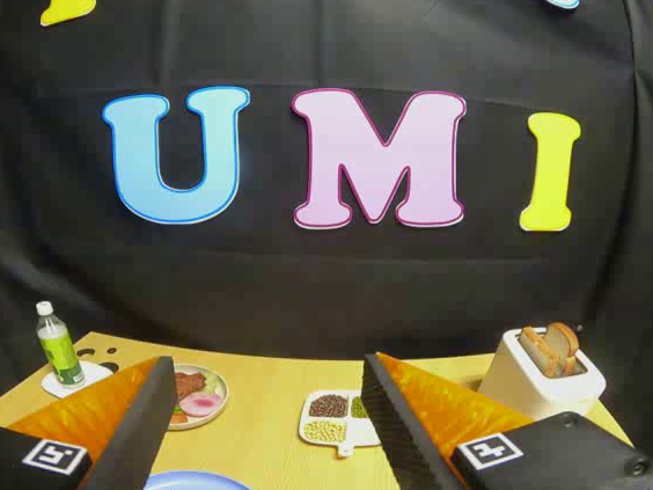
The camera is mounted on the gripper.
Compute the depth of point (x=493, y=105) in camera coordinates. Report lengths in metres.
Estimated at 0.716 meters.
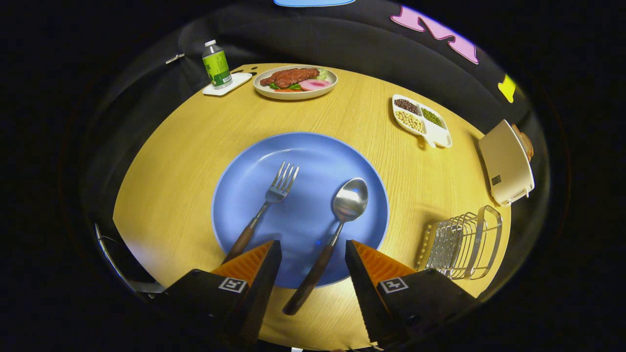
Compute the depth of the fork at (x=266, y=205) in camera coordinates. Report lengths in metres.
Estimated at 0.176 meters.
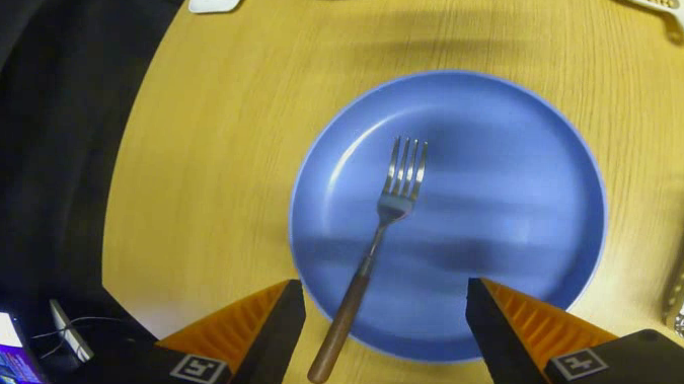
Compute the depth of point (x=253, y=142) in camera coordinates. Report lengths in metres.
Estimated at 0.287 meters.
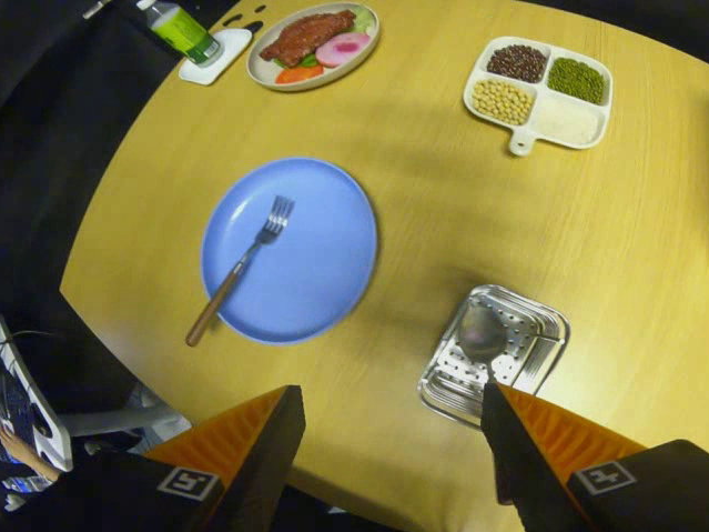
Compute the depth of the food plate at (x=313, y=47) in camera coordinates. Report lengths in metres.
Estimated at 0.413 meters.
